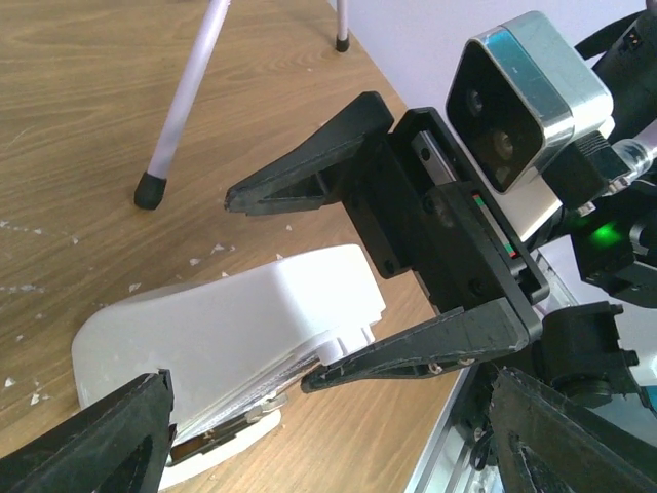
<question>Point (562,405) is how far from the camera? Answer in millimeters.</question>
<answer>71 mm</answer>
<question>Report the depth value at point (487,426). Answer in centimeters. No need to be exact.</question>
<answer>42 cm</answer>
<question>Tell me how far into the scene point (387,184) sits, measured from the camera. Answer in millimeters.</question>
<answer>192 mm</answer>
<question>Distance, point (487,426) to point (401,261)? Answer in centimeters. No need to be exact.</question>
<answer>31 cm</answer>
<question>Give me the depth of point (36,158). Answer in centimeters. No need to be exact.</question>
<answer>28 cm</answer>
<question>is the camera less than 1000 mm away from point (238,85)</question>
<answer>yep</answer>
